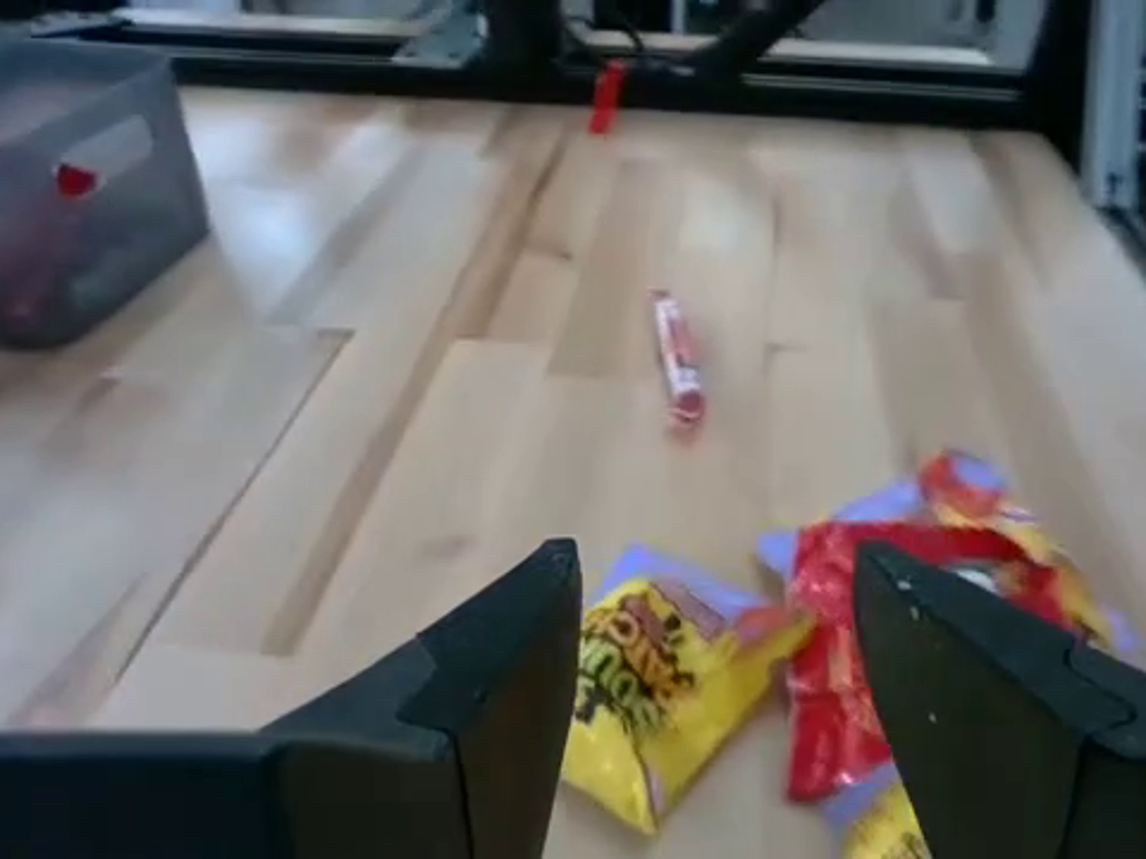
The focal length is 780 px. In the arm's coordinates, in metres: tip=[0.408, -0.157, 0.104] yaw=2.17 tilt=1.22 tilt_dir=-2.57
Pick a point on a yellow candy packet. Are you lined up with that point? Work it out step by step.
Yellow candy packet: pixel (686, 640)
Spot straight below the gripper: (670, 835)
Gap right in the image ≈ 0.004 m
Gap up in the image ≈ 0.048 m
Image right, in the arm's axes = (cos(yaw), sin(yaw)) = (cos(2.17), sin(2.17)) = (-0.564, 0.826)
Image up, in the arm's axes = (-sin(yaw), cos(yaw)) = (-0.826, -0.564)
Move = gap right * image right + gap up * image up = 0.004 * (-0.564, 0.826) + 0.048 * (-0.826, -0.564) = (-0.042, -0.024) m
Target = tip + move = (0.408, -0.157) + (-0.042, -0.024) = (0.366, -0.181) m
Distance to move = sqrt((-0.042)^2 + (-0.024)^2) = 0.048 m
Lined up (within 0.02 m)? 0.048 >= 0.02, so no
